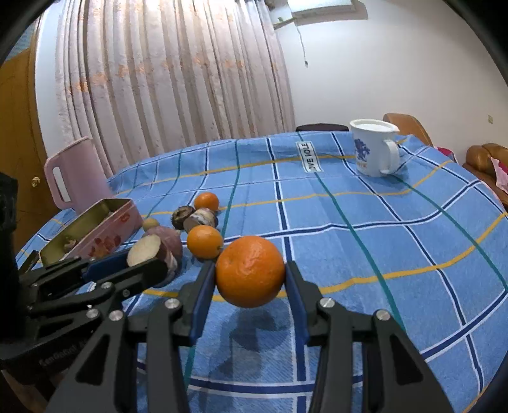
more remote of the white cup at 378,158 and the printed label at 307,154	the printed label
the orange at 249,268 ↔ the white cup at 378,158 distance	32.0 centimeters
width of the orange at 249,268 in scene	4.0 centimeters
